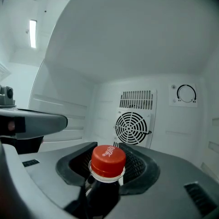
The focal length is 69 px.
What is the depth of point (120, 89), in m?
0.202
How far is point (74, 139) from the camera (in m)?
0.232
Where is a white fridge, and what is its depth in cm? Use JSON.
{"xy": [76, 63], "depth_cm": 14.9}
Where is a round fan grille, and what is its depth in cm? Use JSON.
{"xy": [132, 127], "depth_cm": 15.7}
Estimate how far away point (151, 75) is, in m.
0.145
